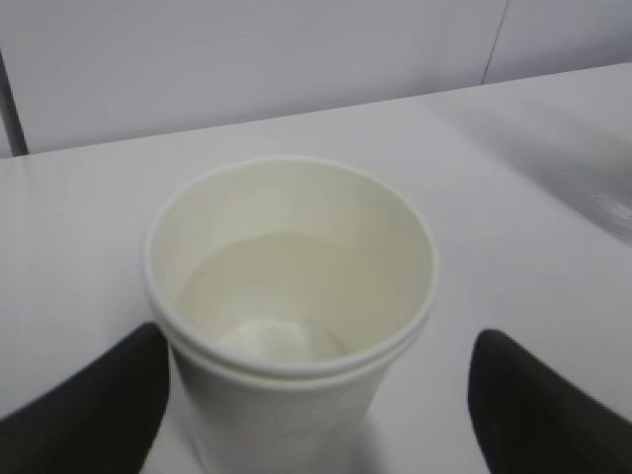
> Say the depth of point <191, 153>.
33.3 cm
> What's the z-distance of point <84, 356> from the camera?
19.9 cm
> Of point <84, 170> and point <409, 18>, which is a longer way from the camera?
Point <409, 18>
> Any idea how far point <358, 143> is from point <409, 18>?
12.2 cm
